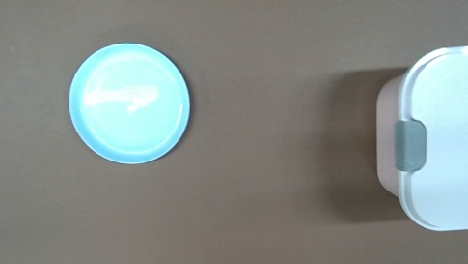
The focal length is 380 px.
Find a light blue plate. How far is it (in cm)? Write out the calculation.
Location: (127, 94)
Edge pixels: (69, 103), (189, 103)
Span in the image = 189 - 69 = 120 px
True span ~ 18.5 cm
Depth = focal length * true span / span in the image = 380 * 18.5 / 120 = 58.6 cm
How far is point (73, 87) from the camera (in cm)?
57.4
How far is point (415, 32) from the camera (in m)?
0.608
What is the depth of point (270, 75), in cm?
60.6
